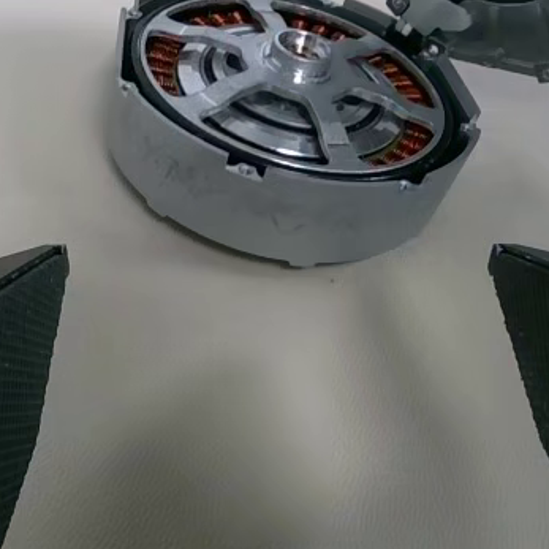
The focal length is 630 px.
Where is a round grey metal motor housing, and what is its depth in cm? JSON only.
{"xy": [214, 141], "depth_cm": 13.7}
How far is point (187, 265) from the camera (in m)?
0.14
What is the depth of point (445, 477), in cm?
11.8
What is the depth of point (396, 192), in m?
0.14
